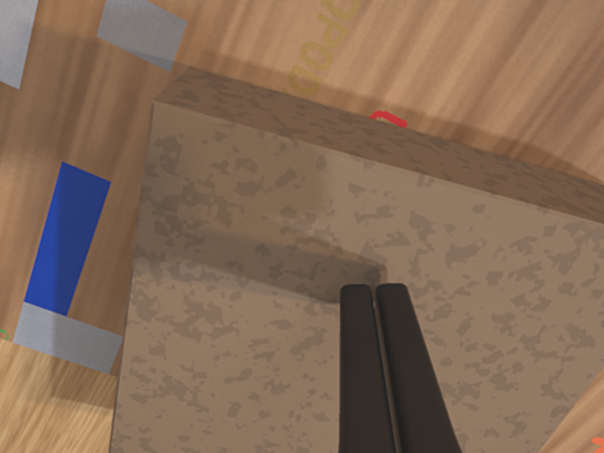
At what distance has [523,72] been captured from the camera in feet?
0.39

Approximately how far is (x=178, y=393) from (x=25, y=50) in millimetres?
92

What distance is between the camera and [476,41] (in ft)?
0.38

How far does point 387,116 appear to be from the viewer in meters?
0.12

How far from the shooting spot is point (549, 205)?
10.3cm

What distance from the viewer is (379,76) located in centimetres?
12.1

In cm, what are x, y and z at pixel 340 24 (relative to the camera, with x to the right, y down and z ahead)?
(0.9, -4.8, 11.5)

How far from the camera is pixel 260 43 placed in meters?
0.12

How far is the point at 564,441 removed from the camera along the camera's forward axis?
0.18 m

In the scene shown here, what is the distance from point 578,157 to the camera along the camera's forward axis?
0.13m

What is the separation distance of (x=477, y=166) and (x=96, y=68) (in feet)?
0.31

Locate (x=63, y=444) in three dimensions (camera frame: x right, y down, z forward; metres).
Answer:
(-0.091, 0.083, 0.191)

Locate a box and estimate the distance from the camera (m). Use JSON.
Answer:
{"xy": [372, 214], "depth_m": 0.102}

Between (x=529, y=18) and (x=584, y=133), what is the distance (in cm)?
3.4
